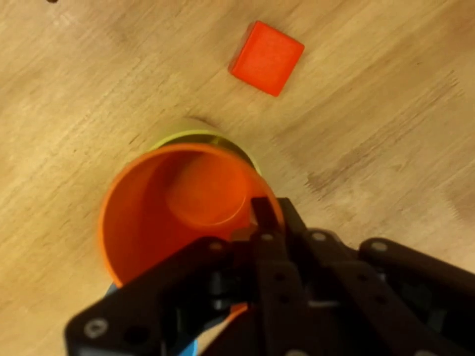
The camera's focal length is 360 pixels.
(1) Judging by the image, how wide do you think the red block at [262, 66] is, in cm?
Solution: About 3.6 centimeters
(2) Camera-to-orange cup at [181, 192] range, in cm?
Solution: About 22.2 centimeters
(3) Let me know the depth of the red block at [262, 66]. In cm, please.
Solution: About 23.7 centimeters
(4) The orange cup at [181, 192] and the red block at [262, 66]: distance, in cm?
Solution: About 9.8 centimeters
